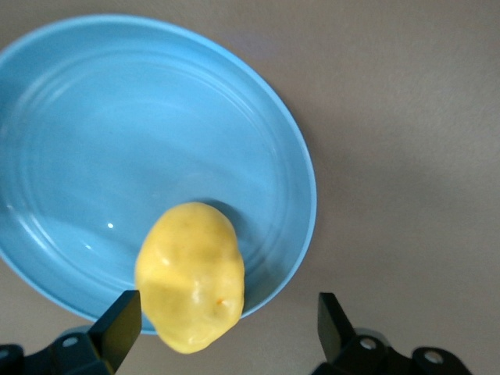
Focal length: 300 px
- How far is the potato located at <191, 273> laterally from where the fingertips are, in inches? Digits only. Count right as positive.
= -0.8
